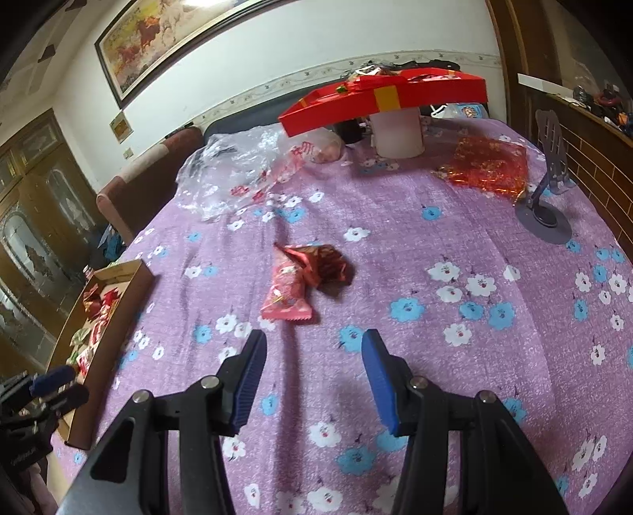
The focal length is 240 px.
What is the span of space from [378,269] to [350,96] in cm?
19.7

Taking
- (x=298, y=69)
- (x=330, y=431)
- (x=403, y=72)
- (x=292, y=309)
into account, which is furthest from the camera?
(x=298, y=69)

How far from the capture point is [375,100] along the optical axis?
218mm

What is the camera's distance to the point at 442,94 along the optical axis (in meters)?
0.19

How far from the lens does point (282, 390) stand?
0.16 metres

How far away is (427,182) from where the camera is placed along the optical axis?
0.27 m

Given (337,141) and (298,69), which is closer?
(337,141)

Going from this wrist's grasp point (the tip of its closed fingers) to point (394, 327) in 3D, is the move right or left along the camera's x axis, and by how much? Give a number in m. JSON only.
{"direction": "right", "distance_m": 0.059}

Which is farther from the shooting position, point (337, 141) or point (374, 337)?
point (337, 141)

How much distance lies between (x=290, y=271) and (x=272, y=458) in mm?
152

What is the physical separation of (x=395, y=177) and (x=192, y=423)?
336 millimetres

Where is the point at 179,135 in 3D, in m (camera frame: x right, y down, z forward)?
(-0.997, -1.025, 1.407)

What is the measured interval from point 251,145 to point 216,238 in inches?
5.89

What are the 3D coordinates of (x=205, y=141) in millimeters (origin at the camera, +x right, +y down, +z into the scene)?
(-766, -937, 1441)

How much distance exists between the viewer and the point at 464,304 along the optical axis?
160 mm

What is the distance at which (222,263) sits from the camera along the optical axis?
0.29 meters

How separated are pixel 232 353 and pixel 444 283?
18.9 centimetres

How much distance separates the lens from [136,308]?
0.940ft

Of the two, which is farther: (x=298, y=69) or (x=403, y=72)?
(x=298, y=69)

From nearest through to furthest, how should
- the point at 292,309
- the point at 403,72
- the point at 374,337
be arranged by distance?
the point at 374,337
the point at 292,309
the point at 403,72

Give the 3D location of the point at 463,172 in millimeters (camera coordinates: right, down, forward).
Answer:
(197, -131, 254)

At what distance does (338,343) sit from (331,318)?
0.078 ft

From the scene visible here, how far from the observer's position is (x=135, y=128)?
5.160ft

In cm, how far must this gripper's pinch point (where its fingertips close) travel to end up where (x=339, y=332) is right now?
5.7

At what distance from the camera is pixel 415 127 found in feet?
1.00

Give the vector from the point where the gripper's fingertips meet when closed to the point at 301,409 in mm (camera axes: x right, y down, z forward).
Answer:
(-9, 57, 18)

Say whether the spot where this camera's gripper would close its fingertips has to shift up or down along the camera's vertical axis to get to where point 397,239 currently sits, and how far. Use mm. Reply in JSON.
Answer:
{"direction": "up", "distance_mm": 69}
